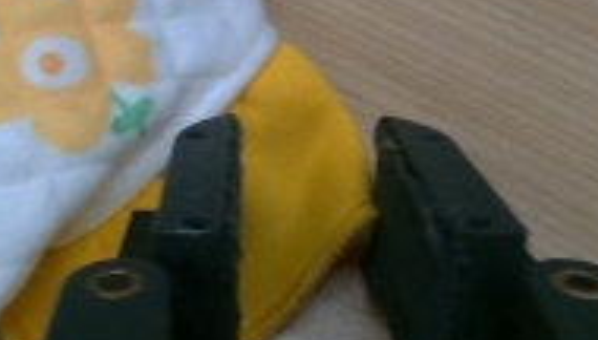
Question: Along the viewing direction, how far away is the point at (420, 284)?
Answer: 7.8 cm

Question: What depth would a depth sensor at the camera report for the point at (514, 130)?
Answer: 12.3 cm

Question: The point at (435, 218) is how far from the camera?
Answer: 7.5 cm

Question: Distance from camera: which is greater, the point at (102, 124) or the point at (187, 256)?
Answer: the point at (102, 124)

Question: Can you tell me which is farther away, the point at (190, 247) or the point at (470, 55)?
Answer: the point at (470, 55)

